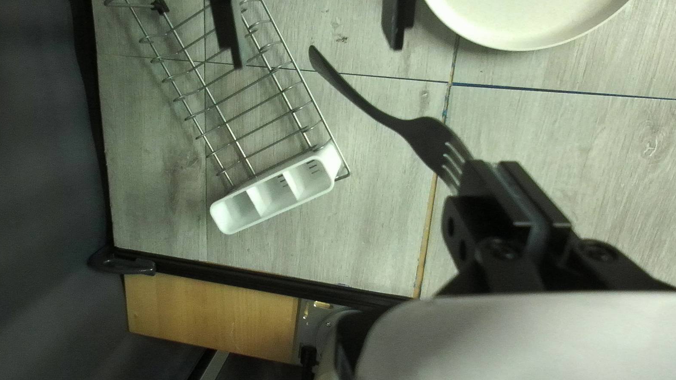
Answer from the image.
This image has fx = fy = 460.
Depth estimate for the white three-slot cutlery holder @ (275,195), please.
554 mm
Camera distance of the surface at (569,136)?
557 mm
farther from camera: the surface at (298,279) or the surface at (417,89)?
the surface at (298,279)
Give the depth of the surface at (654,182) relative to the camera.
561 mm
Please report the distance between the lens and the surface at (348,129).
593 mm
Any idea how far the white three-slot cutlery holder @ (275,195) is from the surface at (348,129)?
127 mm
